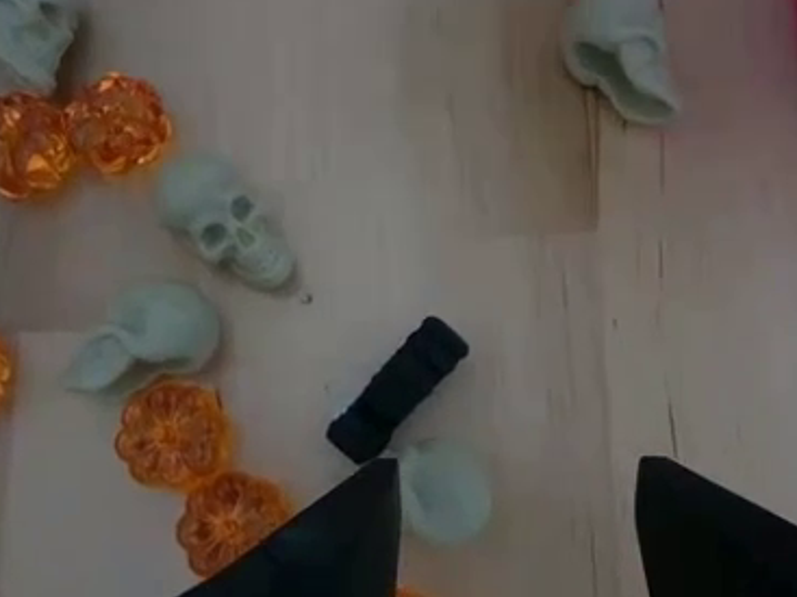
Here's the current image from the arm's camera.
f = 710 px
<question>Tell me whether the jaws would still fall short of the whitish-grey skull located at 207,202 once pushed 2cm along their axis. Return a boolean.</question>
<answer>true</answer>
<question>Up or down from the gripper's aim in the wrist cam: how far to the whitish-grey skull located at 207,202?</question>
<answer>3.5cm up in the wrist view.</answer>
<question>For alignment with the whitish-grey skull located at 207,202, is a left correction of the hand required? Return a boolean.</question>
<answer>true</answer>
